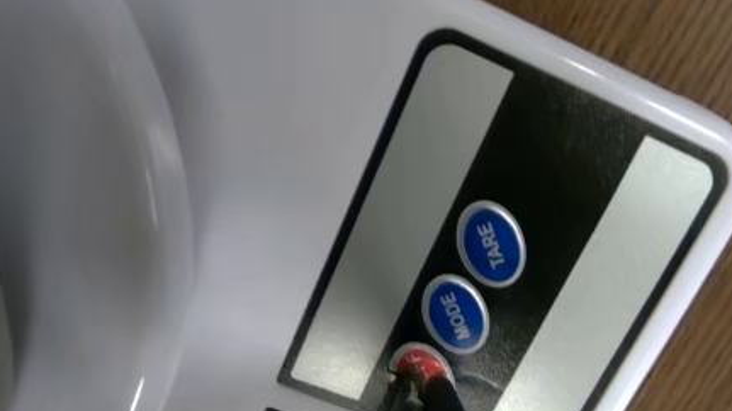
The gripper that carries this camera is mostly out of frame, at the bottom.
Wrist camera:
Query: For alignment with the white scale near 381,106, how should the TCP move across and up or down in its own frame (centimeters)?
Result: Left: 0.7 cm, up: 4.9 cm.
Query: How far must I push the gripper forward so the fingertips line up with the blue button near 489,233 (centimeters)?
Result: Approx. 1.1 cm.
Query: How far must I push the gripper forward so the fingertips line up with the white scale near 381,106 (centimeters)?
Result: Approx. 1.5 cm.
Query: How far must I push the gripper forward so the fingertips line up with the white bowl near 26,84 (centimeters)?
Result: Approx. 0.5 cm.
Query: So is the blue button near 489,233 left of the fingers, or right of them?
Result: Right.
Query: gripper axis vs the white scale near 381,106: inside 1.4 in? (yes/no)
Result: No.
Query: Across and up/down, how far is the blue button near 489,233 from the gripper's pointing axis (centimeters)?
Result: Right: 1.1 cm, up: 2.8 cm.
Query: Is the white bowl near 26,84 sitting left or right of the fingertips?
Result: Left.
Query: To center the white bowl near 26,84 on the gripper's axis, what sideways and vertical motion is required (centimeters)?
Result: Left: 5.6 cm, up: 5.5 cm.
